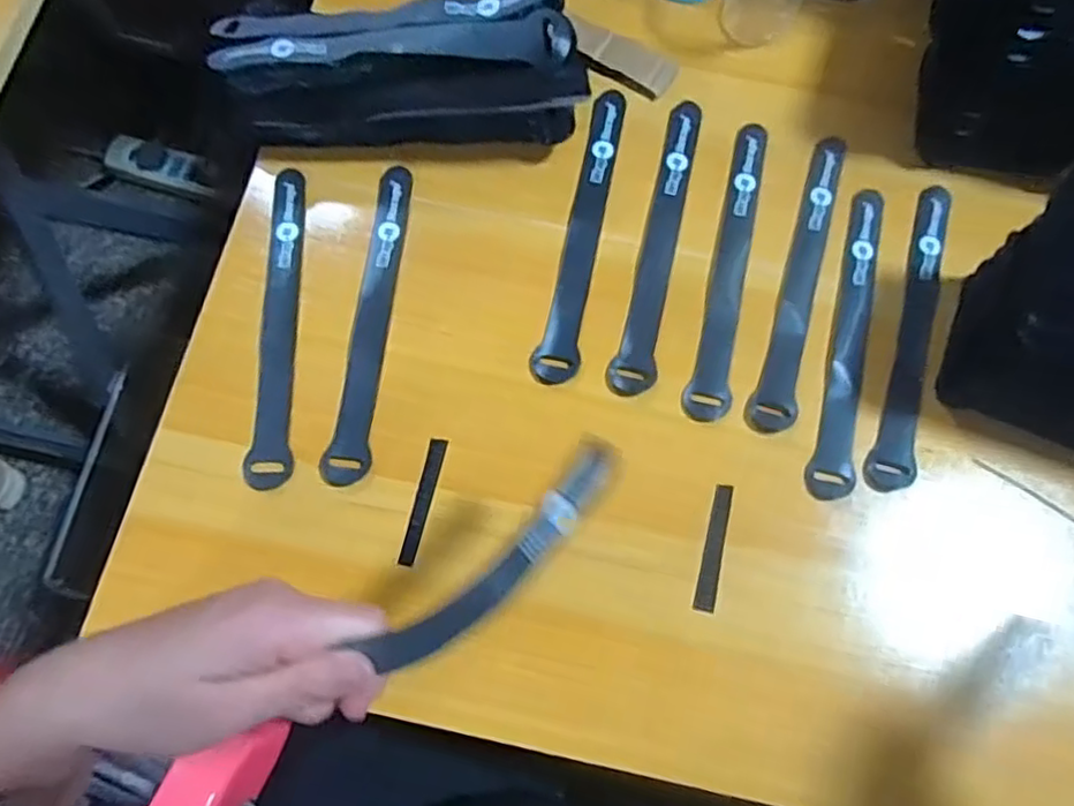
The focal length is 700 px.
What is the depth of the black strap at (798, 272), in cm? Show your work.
Edge pixels: (841, 142), (765, 434)
Physical size ≈ 18.2 cm
Apparent size = √((841 - 765)² + (434 - 142)²) = 302 px
Depth = focal length · physical size / apparent size = 700 · 18.2 / 302 = 42.2 cm
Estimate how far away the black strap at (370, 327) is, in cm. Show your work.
Edge pixels: (409, 171), (340, 487)
Physical size ≈ 19.0 cm
Apparent size = √((409 - 340)² + (487 - 171)²) = 323 px
Depth = focal length · physical size / apparent size = 700 · 19.0 / 323 = 41.2 cm
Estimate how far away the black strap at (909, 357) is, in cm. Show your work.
Edge pixels: (946, 191), (886, 492)
Physical size ≈ 18.2 cm
Apparent size = √((946 - 886)² + (492 - 191)²) = 307 px
Depth = focal length · physical size / apparent size = 700 · 18.2 / 307 = 41.5 cm
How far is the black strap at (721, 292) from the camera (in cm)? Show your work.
Edge pixels: (743, 128), (704, 422)
Physical size ≈ 17.9 cm
Apparent size = √((743 - 704)² + (422 - 128)²) = 297 px
Depth = focal length · physical size / apparent size = 700 · 17.9 / 297 = 42.2 cm
